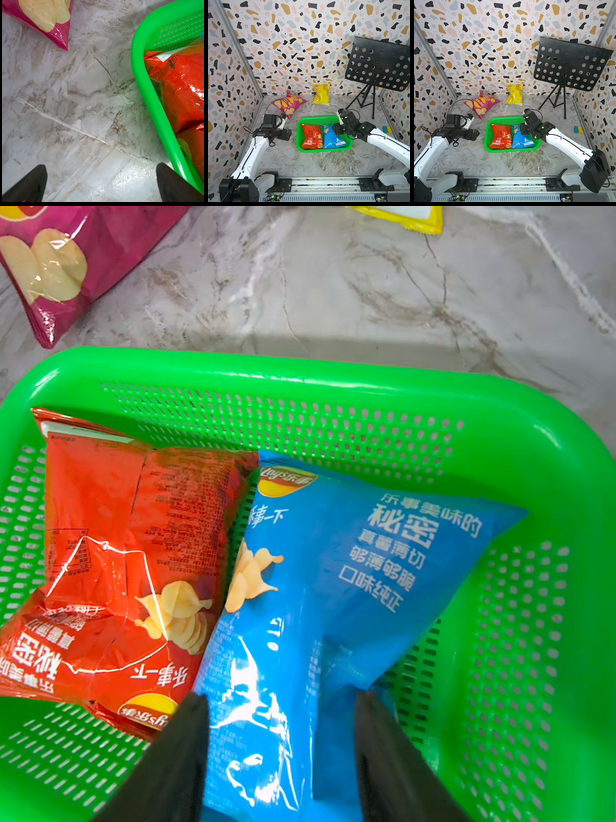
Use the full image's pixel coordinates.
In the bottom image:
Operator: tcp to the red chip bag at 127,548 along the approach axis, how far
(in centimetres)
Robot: The gripper's remaining advance to be level with the red chip bag at 127,548 is 11.8 centimetres.
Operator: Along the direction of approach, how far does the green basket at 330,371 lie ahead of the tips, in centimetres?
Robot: The forward offset of the green basket at 330,371 from the gripper's fingertips along the gripper's pointing direction is 14.2 centimetres.
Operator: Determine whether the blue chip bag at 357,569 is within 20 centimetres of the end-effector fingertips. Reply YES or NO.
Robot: YES
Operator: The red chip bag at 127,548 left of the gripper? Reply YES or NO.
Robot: YES
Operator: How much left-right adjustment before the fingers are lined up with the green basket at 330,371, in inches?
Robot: The sideways correction needed to align the end effector with the green basket at 330,371 is 1.0 inches to the right.
